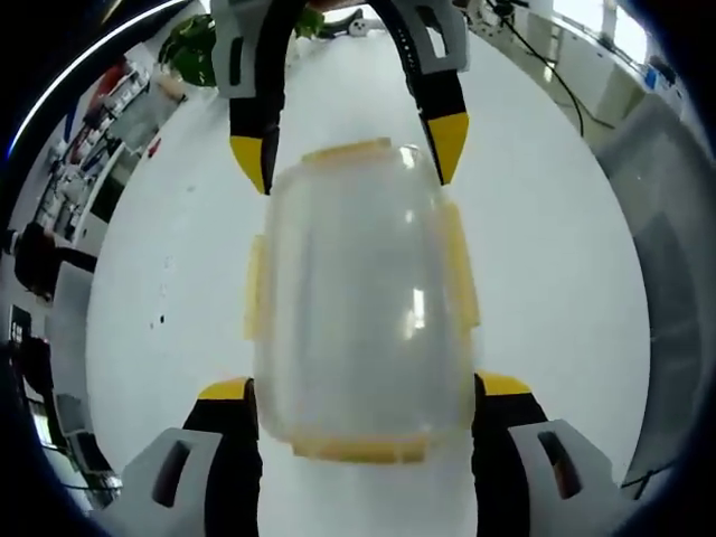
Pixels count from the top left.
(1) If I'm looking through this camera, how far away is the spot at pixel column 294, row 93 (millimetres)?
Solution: 331 millimetres from the camera.
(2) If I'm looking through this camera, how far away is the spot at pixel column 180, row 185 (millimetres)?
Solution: 322 millimetres from the camera.
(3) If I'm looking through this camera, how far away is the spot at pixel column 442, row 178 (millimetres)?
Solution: 125 millimetres from the camera.
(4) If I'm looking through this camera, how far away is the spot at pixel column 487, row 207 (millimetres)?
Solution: 190 millimetres from the camera.
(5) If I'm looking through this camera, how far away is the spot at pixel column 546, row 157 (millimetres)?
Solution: 192 millimetres from the camera.
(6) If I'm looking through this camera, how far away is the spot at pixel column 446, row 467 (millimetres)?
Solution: 129 millimetres from the camera.
